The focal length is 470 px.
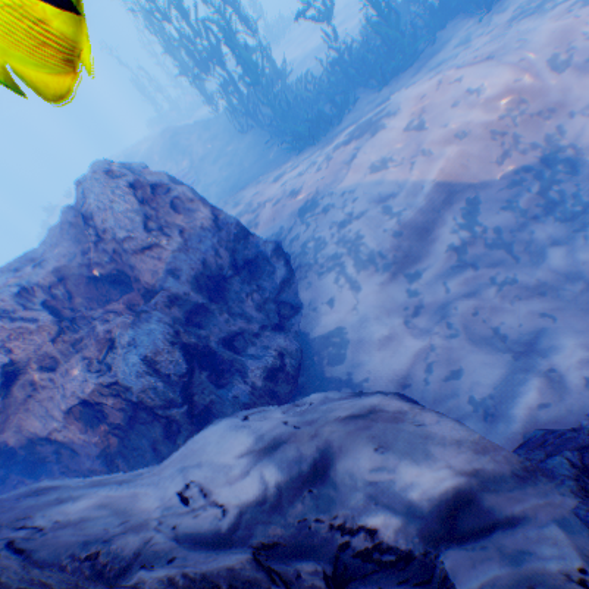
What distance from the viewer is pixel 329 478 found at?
3289 millimetres

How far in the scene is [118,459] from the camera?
6011mm

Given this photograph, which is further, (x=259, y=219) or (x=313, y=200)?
(x=259, y=219)

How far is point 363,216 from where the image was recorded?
7.45 meters

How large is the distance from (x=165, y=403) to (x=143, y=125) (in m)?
63.2

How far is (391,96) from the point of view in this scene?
12492 millimetres

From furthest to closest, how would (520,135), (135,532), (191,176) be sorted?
(191,176), (520,135), (135,532)

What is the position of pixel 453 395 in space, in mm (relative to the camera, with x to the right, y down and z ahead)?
(1811, 1176, 5255)

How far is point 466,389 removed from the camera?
524 cm

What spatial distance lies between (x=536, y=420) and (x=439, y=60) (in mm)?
10197

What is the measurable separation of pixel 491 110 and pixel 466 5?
274 inches

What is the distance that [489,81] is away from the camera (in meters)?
8.12

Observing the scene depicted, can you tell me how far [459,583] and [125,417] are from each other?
4604mm

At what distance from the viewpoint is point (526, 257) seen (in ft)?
20.3

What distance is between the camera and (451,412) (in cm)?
514

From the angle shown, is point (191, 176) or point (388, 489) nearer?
point (388, 489)

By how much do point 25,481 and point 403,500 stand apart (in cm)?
692

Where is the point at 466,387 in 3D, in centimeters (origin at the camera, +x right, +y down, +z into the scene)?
(196, 108, 527)

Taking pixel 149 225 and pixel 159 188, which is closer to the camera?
pixel 149 225

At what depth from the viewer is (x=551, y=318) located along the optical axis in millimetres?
5574

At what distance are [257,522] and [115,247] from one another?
4994 mm

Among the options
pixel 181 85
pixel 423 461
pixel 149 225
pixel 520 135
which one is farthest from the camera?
pixel 181 85

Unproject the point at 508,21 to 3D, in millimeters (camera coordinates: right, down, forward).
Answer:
(4675, -5828, 11270)
